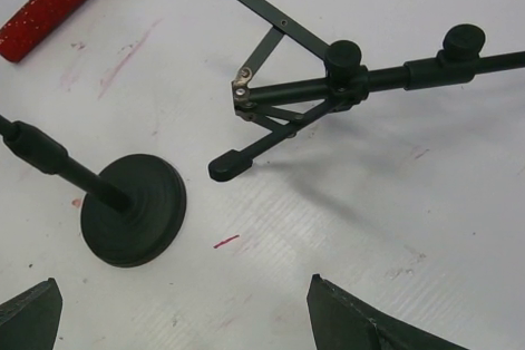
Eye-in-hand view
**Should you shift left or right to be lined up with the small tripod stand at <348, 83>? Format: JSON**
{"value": "right"}

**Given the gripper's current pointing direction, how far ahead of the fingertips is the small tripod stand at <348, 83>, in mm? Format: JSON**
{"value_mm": 164}

